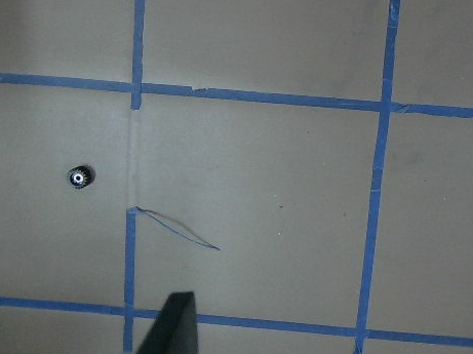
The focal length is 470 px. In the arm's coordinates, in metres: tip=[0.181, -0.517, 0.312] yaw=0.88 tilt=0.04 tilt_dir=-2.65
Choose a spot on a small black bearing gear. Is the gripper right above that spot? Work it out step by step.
Small black bearing gear: at (80, 177)
Spot straight below the gripper: (329, 161)
Error right in the picture ≈ -0.250 m
Error up in the picture ≈ -0.011 m
Picture right, in the arm's axes = (cos(yaw), sin(yaw)) = (cos(0.88), sin(0.88)) = (0.637, 0.771)
Picture up, in the arm's axes = (-sin(yaw), cos(yaw)) = (-0.771, 0.637)
Move = error right × picture right + error up × picture up = -0.250 × (0.637, 0.771) + (-0.011) × (-0.771, 0.637) = (-0.151, -0.200) m
Target = tip + move = (0.181, -0.517) + (-0.151, -0.200) = (0.030, -0.717) m
Distance to move = √((-0.151)² + (-0.200)²) = 0.251 m
Lined up (within 0.02 m)? 0.251 ≥ 0.02, so no
